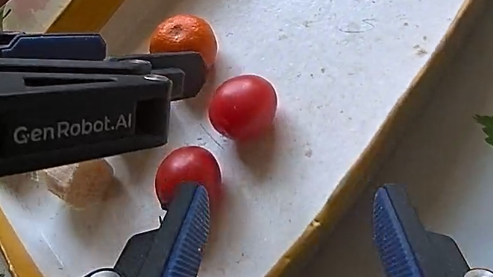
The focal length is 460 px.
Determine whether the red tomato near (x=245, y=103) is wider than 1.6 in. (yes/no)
No.
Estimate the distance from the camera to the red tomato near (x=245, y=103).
8.1 in.
